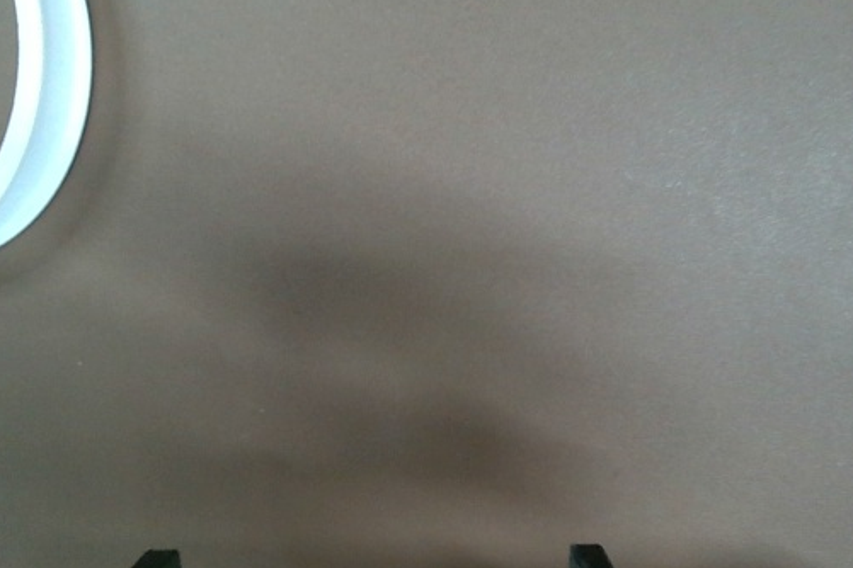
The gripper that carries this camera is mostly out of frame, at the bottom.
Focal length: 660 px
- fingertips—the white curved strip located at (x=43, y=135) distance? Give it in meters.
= 0.175
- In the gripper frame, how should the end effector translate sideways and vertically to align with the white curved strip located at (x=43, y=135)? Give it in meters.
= left: 0.115; up: 0.116
